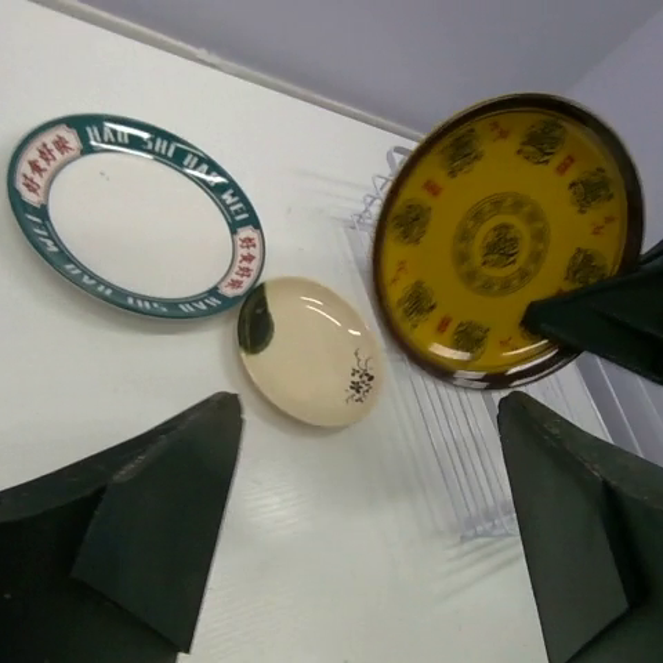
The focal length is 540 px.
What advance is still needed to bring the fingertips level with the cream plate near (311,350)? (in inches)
8.9
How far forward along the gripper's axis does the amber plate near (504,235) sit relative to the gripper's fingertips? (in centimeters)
13.4
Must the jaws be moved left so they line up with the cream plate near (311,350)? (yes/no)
yes
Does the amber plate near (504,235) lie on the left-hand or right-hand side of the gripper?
right
